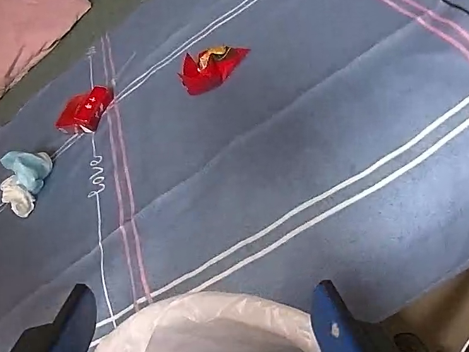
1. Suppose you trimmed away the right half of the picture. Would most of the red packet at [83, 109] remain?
yes
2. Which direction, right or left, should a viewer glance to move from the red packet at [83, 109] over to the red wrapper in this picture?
right
